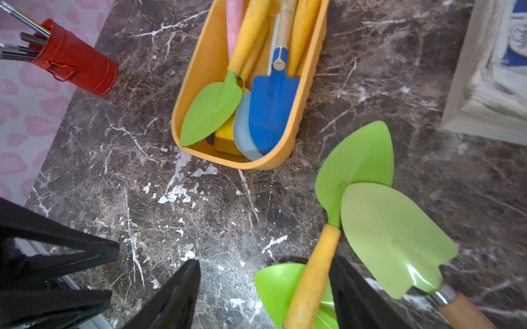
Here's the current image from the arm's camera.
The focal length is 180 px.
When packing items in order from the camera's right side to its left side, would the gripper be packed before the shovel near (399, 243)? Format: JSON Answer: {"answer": "no"}
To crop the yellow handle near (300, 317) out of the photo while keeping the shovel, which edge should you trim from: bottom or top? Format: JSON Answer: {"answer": "bottom"}
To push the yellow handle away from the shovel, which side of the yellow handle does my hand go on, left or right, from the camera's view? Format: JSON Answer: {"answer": "right"}
